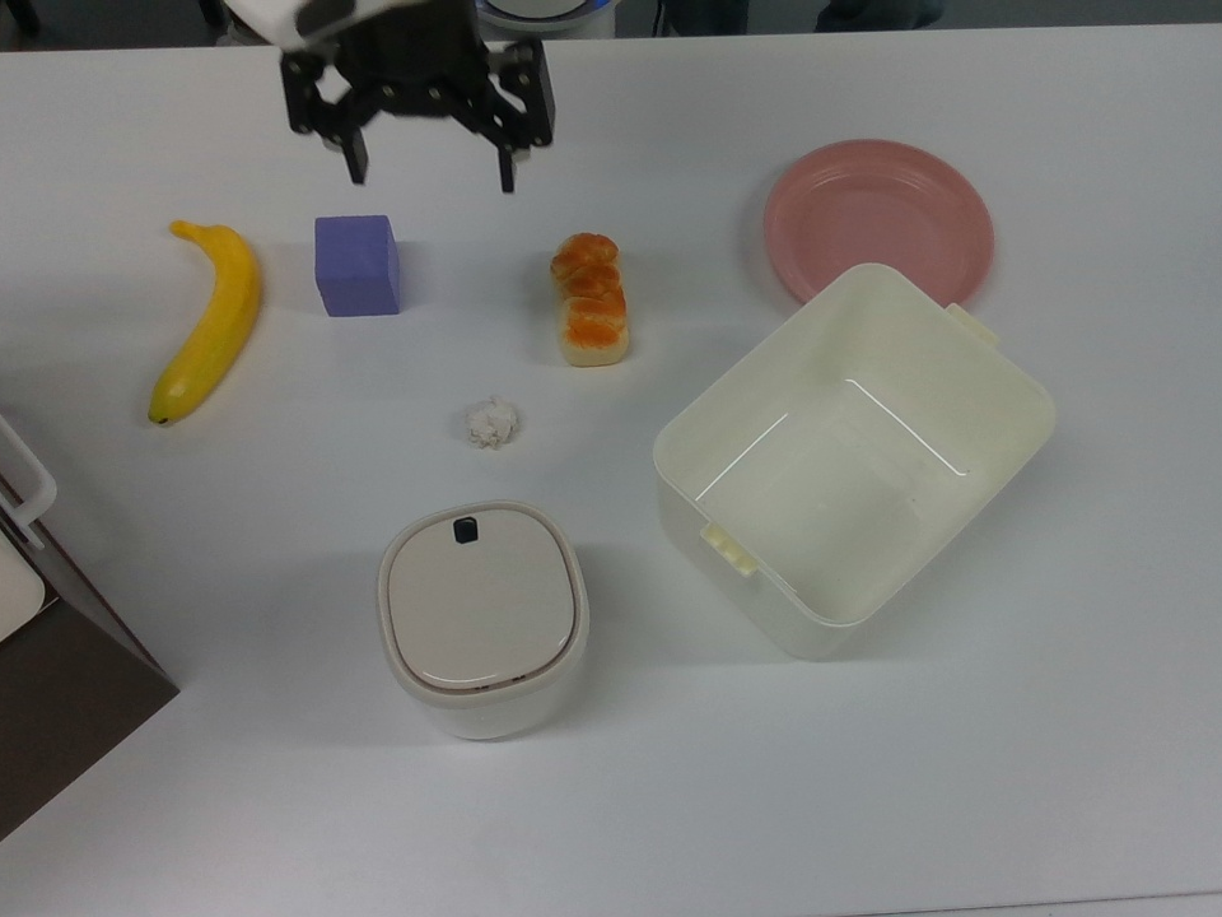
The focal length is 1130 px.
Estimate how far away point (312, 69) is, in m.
0.630
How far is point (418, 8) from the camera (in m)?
0.557
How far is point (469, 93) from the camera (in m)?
0.633
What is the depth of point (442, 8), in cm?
56.0
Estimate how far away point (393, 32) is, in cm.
56.2
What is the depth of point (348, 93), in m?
0.662
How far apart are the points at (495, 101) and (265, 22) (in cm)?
17.5
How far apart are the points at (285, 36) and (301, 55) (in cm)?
11.1
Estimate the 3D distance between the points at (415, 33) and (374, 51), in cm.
2.6
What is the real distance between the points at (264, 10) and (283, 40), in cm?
1.4
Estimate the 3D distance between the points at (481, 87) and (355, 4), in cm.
11.4
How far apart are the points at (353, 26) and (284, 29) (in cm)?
6.4
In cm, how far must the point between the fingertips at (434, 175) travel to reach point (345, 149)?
5.9
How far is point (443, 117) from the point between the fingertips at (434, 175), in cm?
6.6
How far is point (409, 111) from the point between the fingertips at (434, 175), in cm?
6.8
